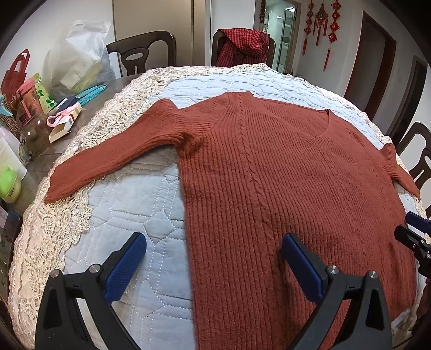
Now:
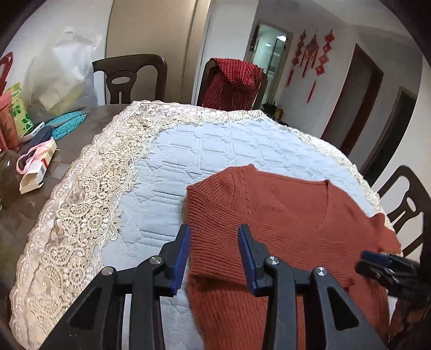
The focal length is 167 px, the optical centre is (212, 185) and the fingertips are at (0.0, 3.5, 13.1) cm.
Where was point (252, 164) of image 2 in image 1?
[250, 92]
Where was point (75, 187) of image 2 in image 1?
[98, 123]
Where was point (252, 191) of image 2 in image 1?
[247, 105]
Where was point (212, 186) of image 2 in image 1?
[211, 102]
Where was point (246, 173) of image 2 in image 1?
[243, 96]
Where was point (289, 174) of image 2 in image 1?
[287, 101]
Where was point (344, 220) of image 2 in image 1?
[348, 140]
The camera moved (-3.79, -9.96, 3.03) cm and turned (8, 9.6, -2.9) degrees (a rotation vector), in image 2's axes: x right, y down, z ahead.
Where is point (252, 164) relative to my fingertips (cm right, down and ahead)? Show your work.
In image 1: (250, 92)
Lens distortion: too large to triangulate
Depth ≈ 27.3 cm
Right of the camera ≈ 6.7 cm
Down from the camera ≈ -3.5 cm
From the fingertips = (right, down, depth) − fingertips = (6.7, -3.5, 27.3) − (0.0, 3.5, 13.1) = (6.7, -7.0, 14.2) cm
Would the fingertips close on that exact spot? no
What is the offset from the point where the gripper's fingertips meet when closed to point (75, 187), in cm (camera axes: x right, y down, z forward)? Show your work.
In image 1: (98, 123)
Lens distortion: too large to triangulate
Depth ≈ 18.9 cm
Right of the camera ≈ -21.0 cm
Down from the camera ≈ 0.3 cm
From the fingertips = (right, down, depth) − fingertips = (-21.0, 0.3, 18.9) − (0.0, 3.5, 13.1) = (-21.0, -3.2, 5.8) cm
Would the fingertips close on that exact spot? no
